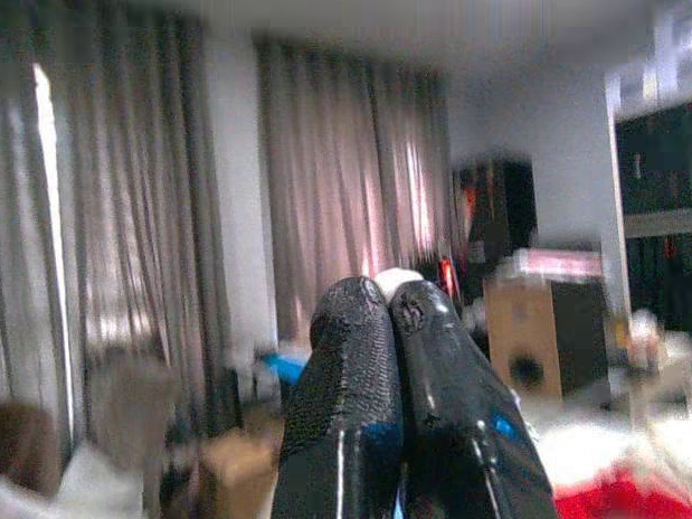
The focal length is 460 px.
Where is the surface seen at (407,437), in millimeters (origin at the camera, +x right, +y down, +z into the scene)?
(9, 25, 65)

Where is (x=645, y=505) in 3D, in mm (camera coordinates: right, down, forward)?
(420, 344, 639)

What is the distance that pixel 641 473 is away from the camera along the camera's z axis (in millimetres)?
694

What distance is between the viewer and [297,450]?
0.060 m

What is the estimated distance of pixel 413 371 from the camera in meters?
0.070

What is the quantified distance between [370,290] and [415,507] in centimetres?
3.8

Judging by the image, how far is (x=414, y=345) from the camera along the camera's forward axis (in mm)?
74

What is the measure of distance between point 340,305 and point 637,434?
3.012 feet

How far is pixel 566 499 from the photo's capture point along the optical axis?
0.730 metres

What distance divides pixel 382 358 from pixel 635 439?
35.72 inches

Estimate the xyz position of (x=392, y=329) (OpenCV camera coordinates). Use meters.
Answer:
(0.008, 0.012, 0.081)

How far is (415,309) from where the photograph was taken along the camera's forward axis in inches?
3.22

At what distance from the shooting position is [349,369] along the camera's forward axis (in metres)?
0.066

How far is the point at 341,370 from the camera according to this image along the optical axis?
0.065m

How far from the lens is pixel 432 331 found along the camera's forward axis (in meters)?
0.075
